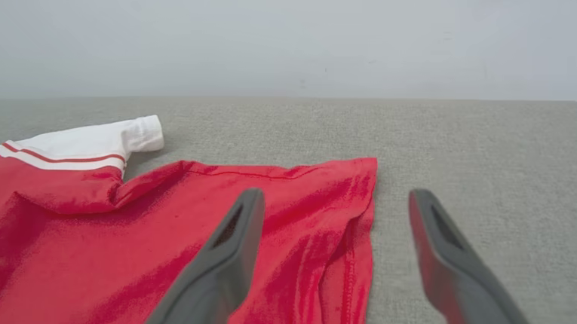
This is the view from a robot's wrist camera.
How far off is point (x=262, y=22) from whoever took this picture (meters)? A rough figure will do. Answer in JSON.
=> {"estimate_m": 0.56}
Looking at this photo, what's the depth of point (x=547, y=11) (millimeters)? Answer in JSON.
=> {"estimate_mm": 452}
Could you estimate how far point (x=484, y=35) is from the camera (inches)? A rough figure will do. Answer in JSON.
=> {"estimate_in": 19}
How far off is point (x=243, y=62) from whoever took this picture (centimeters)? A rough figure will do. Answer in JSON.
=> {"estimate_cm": 60}
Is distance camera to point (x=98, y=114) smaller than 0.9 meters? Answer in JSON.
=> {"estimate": true}
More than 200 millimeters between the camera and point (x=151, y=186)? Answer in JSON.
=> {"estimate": true}
